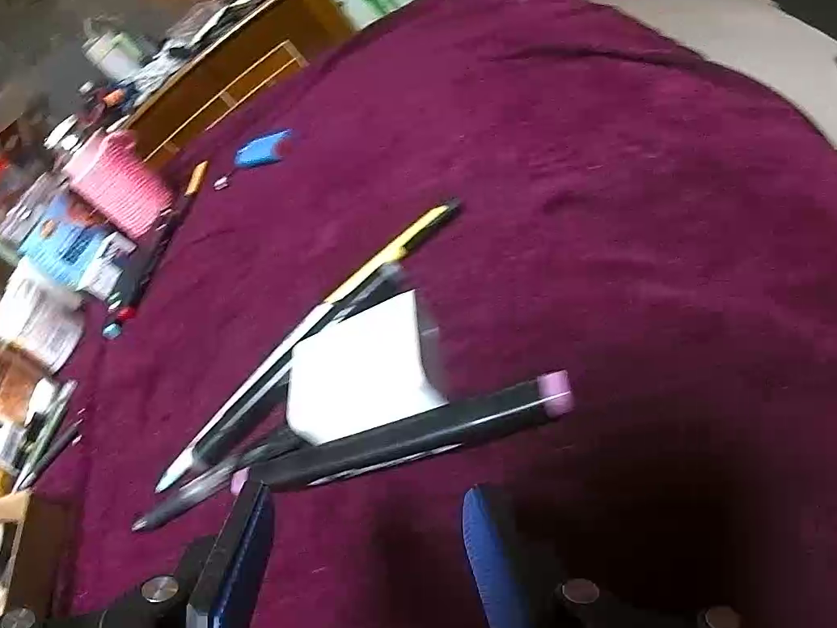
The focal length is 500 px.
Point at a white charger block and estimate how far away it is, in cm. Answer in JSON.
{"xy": [366, 374], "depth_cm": 18.5}
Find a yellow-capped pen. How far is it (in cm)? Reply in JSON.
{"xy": [369, 269], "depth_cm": 25.3}
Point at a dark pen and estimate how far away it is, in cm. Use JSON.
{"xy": [177, 507], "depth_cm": 24.5}
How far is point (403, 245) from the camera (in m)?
0.251
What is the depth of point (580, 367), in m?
0.164
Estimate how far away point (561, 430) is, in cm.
15.7
